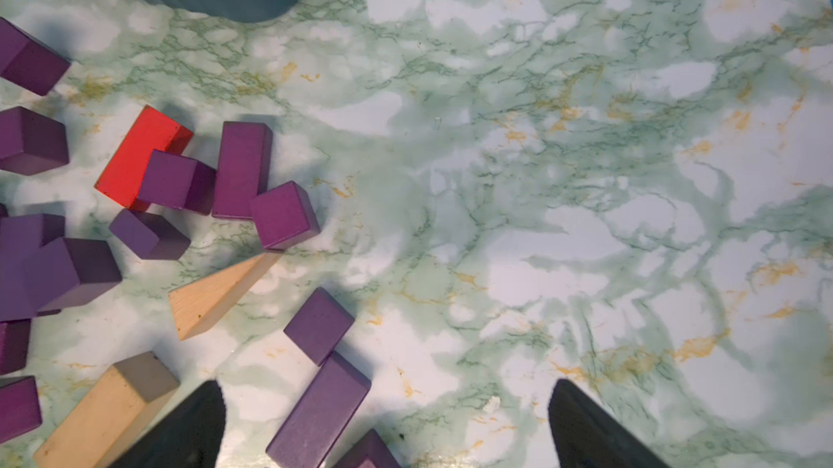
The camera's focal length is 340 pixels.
Q: how far is the purple cube at (9, 52) away from the gripper tips
(a) 0.30 m (b) 0.13 m (c) 0.08 m (d) 0.20 m
A: a
Q: TCP to the purple brick at (306, 436), side/vertical/depth components?
(a) 0.04 m to the right, 0.10 m down, 0.05 m forward (b) 0.04 m to the left, 0.10 m up, 0.05 m forward (c) 0.04 m to the right, 0.10 m up, 0.05 m forward (d) 0.04 m to the left, 0.10 m down, 0.05 m forward
A: d
